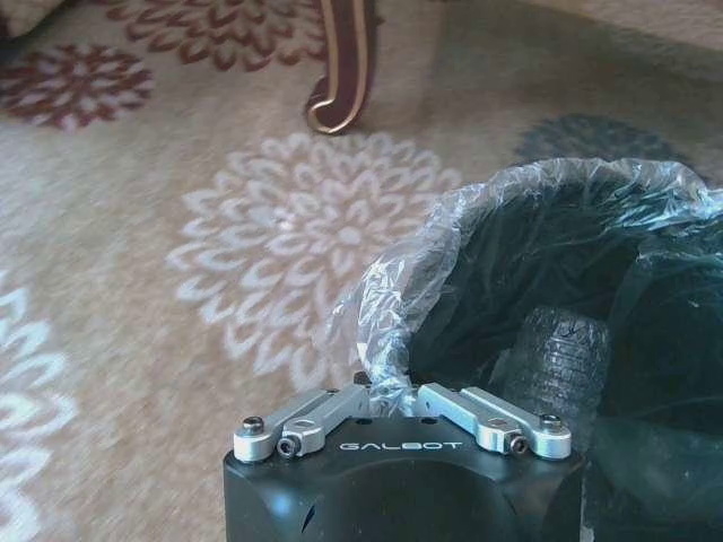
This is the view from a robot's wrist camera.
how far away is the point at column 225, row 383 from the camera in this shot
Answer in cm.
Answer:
around 47.6 centimetres
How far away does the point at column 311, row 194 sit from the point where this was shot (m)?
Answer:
around 0.640 metres
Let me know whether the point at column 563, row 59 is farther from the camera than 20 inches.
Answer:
yes
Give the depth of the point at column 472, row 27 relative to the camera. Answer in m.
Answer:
around 0.968 metres
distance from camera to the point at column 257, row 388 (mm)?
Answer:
around 478 millimetres
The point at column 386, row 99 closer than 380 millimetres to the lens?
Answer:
no
